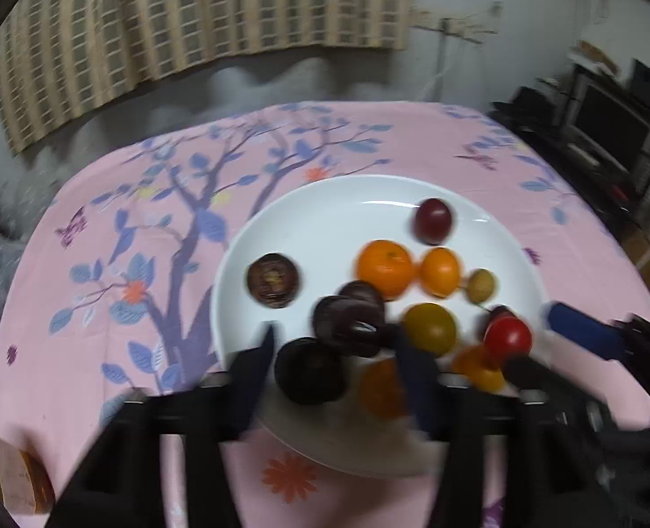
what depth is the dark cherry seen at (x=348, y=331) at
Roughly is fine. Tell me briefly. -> Maybe 133 millimeters.
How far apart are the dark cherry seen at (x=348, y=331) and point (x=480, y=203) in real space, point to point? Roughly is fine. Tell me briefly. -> roughly 256 millimeters
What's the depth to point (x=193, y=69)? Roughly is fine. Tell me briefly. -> Estimated at 604 millimeters.
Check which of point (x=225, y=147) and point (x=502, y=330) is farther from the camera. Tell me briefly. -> Probably point (x=225, y=147).
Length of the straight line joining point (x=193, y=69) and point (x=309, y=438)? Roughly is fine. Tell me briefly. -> Looks like 921 millimeters.
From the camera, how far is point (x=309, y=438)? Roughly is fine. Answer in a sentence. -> I'd estimate 128 millimeters.
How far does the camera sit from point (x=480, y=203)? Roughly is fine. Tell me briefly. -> Maybe 285 millimeters.
